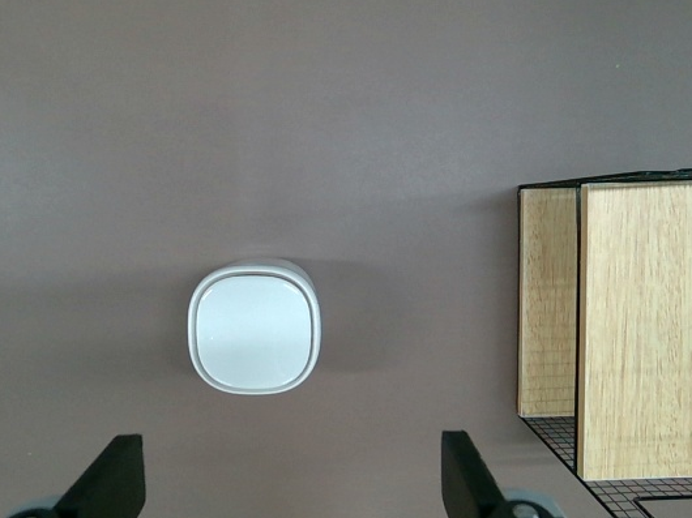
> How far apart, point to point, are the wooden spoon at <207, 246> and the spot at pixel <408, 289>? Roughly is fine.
I can't find the wooden spoon in this picture.
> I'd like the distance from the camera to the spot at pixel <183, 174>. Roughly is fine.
Approx. 615 millimeters
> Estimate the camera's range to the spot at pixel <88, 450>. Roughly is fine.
Approx. 642 millimeters
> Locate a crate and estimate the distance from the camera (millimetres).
<637, 321>, 485 millimeters
